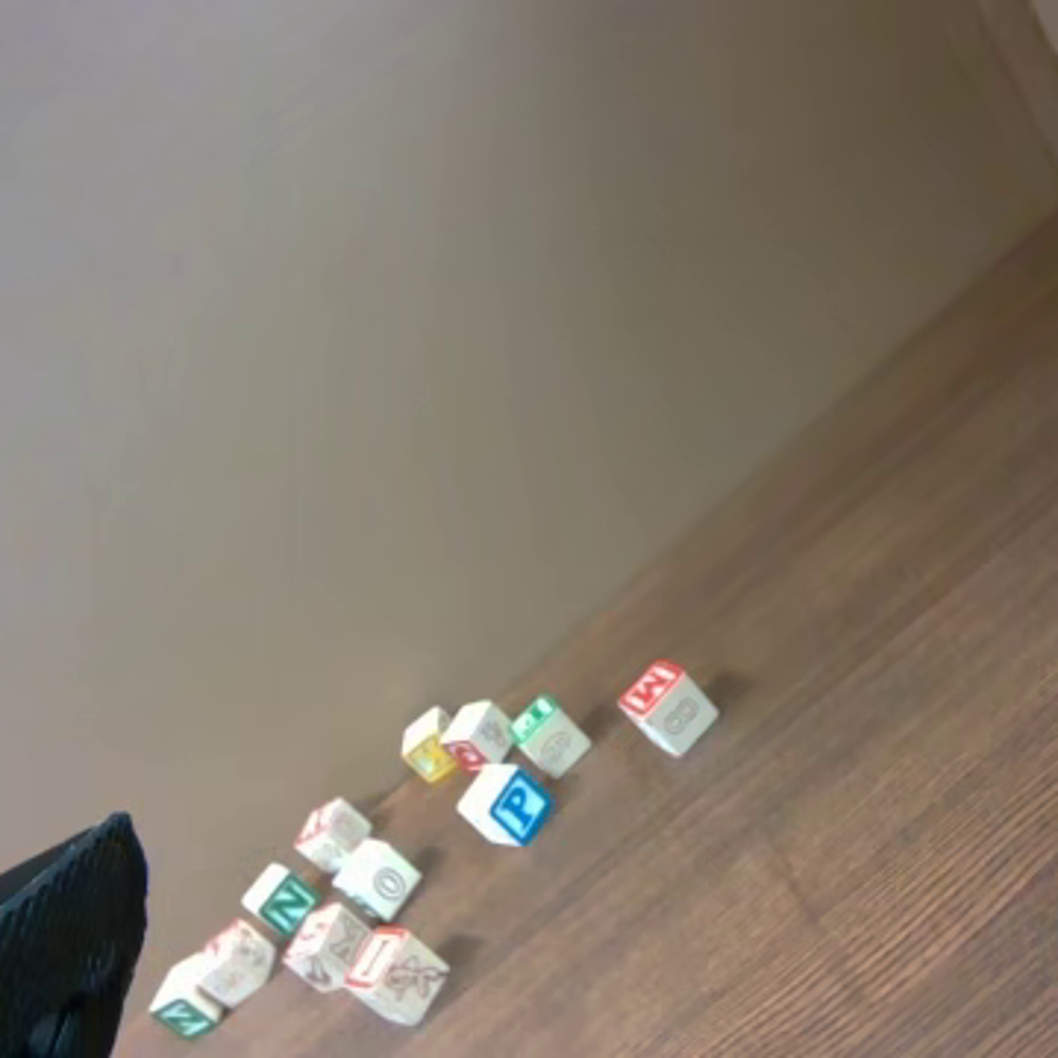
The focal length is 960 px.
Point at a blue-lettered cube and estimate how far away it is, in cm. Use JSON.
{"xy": [506, 803], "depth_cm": 48.9}
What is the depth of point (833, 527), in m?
0.533
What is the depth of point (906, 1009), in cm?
28.2
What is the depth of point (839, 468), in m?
0.583
